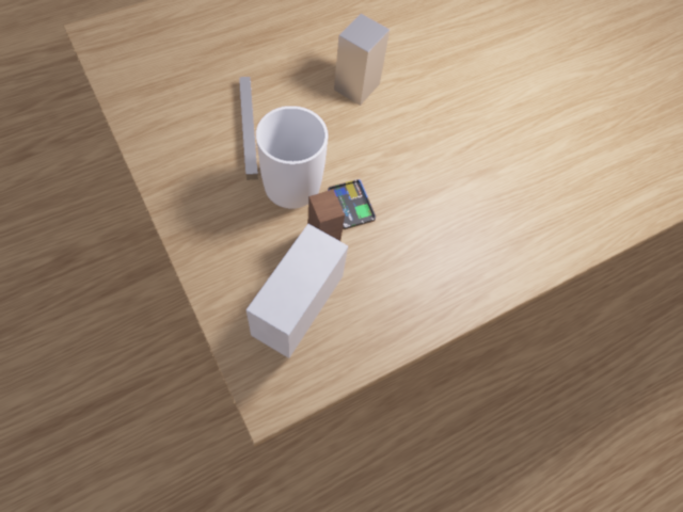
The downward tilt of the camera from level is 63 deg.
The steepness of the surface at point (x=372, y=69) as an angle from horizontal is 90 deg.
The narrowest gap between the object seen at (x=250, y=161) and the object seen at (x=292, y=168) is 12 mm.
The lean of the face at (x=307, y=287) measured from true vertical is 90 deg.
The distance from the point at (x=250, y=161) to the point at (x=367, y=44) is 329 mm.
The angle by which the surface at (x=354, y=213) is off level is 0 deg.
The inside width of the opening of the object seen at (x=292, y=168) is 119 mm.
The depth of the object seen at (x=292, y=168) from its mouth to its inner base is 162 mm.
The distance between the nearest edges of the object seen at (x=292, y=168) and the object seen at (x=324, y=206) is 45 mm.
